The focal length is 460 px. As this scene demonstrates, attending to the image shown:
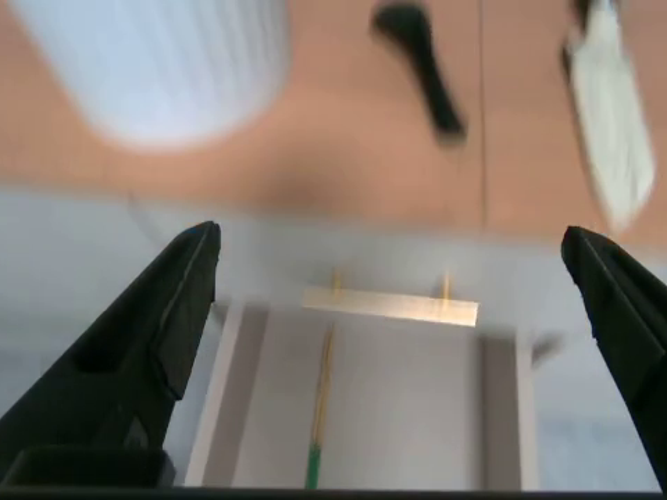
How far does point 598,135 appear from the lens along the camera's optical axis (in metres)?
0.296

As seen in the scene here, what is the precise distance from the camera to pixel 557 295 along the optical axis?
374mm

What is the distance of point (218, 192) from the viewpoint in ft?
0.960

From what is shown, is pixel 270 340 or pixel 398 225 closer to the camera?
pixel 398 225

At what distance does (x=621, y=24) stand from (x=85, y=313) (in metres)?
0.665

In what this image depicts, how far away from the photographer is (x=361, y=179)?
294mm

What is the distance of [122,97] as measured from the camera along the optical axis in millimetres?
263

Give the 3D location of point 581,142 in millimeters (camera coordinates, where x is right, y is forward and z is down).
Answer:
(173, 305, -75)

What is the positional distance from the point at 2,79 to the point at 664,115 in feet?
1.621

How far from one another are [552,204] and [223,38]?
223mm

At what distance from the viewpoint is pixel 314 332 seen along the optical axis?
0.654 metres

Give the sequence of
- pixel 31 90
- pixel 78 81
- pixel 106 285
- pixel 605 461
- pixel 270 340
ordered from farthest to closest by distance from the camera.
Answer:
pixel 605 461 → pixel 270 340 → pixel 106 285 → pixel 31 90 → pixel 78 81

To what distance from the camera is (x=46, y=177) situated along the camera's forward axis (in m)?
0.301

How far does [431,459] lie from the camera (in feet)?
1.895

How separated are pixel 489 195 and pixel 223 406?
1.216 ft

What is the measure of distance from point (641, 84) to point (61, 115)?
1.418 ft

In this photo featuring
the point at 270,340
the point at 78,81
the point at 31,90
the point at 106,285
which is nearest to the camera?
the point at 78,81

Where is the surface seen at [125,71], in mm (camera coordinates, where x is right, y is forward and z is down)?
(-111, 249, -96)

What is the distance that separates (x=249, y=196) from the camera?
29.1cm

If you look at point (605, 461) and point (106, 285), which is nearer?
point (106, 285)

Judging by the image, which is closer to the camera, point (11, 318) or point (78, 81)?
point (78, 81)

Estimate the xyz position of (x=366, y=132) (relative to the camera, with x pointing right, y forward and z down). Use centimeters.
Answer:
(2.3, 31.4, -8.2)

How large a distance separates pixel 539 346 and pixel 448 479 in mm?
215
